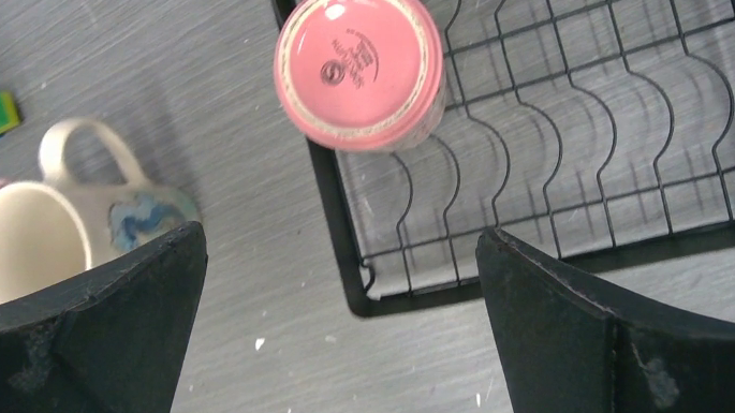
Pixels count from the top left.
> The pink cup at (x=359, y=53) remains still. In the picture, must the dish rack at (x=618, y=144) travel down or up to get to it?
up
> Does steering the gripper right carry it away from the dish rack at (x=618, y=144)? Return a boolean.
False
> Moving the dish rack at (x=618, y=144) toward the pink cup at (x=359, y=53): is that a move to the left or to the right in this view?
left
